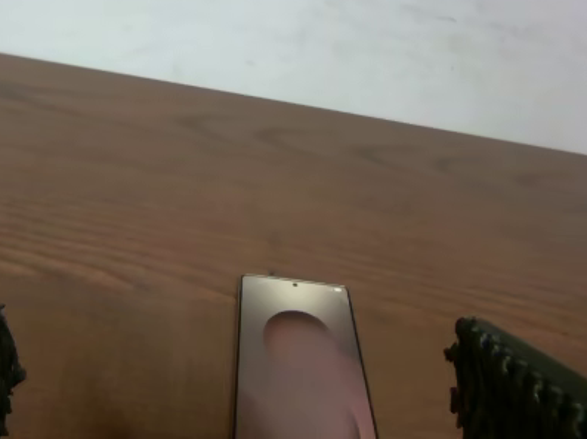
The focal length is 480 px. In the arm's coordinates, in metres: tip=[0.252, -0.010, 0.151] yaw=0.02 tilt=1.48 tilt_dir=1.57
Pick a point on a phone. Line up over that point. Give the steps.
Phone: pixel (299, 365)
Where the gripper would land: below the image
Gap right in the image ≈ 0.062 m
Gap up in the image ≈ 0.120 m
Image right, in the arm's axes = (cos(yaw), sin(yaw)) = (cos(0.02), sin(0.02)) = (1.000, 0.020)
Image up, in the arm's axes = (-sin(yaw), cos(yaw)) = (-0.020, 1.000)
Move = gap right · image right + gap up · image up = 0.062 · (1.000, 0.020) + 0.120 · (-0.020, 1.000) = (0.060, 0.121) m
Goal = tip + move = (0.252, -0.010) + (0.060, 0.121) = (0.312, 0.111) m
Length of the move = √(0.060² + 0.121²) = 0.135 m
Lined up before the move (within 0.02 m)? 0.135 ≥ 0.02, so no
